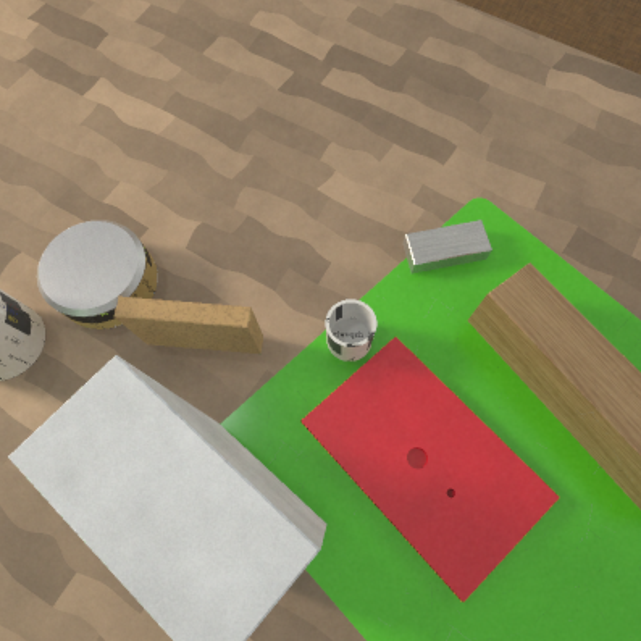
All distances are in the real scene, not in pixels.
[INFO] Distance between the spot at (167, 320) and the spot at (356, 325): 5.6 inches
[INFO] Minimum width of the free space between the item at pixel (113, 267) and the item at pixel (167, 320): 0.5 inches
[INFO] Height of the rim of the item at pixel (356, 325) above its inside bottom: 1.2 inches
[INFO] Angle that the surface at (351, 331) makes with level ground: 0°
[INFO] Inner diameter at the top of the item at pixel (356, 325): 1.3 inches
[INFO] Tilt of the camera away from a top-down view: 23°
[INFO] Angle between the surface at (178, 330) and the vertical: 0°
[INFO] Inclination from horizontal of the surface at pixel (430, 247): 0°
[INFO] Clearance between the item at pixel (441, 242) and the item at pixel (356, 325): 2.4 inches
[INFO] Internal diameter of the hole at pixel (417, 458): 0.6 inches
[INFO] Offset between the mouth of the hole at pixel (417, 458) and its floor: 0.3 inches
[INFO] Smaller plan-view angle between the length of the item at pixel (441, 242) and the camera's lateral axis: 11°
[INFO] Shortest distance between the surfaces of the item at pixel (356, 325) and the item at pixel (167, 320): 2.0 inches
